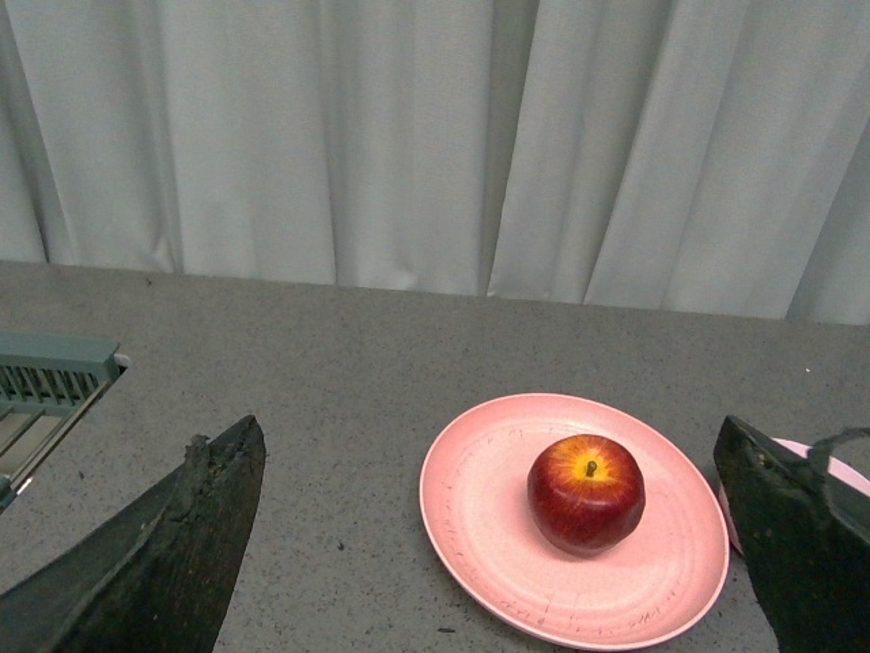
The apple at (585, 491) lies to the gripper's right.
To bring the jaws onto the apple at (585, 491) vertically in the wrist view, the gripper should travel 20.3 cm down.
